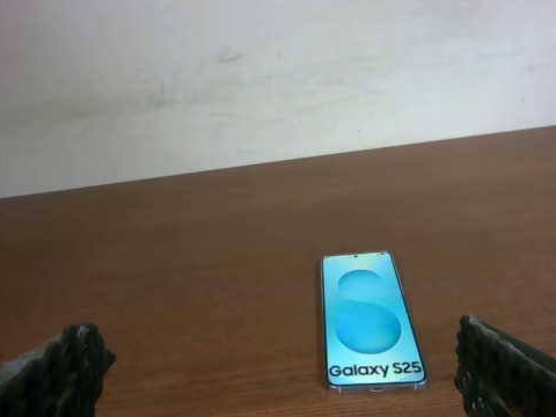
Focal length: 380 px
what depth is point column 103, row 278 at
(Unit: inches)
16.3
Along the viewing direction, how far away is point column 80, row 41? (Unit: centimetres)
52.8
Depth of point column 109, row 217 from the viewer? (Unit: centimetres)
53.5
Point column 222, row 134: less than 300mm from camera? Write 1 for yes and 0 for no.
0
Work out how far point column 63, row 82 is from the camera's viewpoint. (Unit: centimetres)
55.4
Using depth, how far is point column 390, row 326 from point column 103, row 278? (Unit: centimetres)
30.4
